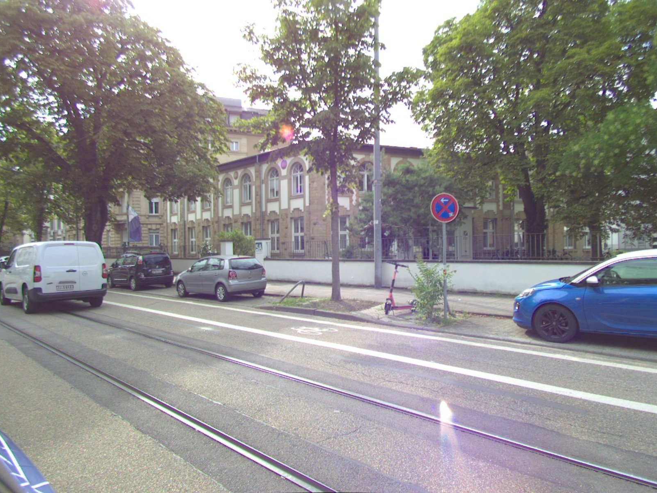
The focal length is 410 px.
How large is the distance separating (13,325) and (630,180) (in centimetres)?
1908

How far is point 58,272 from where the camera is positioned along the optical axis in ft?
31.4

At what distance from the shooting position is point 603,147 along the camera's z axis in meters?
14.8

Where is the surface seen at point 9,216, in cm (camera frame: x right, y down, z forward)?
(-3290, -299, 4245)

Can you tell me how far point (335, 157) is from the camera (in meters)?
10.6

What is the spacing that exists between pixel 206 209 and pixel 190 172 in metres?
15.4

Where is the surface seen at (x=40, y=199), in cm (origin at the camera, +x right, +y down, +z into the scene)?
(-2121, -332, 3029)

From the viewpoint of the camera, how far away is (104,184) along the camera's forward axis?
76.3ft

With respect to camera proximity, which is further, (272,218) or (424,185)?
(272,218)

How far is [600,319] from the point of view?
6.22m

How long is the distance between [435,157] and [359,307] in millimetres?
12501

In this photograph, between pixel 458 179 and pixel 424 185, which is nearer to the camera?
pixel 424 185

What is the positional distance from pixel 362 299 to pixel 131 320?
19.0 feet

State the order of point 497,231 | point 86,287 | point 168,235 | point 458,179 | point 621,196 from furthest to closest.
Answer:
point 168,235 → point 497,231 → point 458,179 → point 621,196 → point 86,287

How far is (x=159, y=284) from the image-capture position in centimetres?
1778

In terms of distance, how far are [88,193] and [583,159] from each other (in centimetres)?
2406

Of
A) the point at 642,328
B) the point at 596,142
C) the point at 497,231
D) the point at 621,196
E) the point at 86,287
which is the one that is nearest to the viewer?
the point at 642,328

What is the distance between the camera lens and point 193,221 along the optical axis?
1397 inches

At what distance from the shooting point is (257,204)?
29212 millimetres

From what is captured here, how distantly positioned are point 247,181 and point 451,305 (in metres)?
23.0

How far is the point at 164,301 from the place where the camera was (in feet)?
44.4

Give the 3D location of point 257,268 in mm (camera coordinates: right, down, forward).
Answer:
(-2342, 724, 13579)
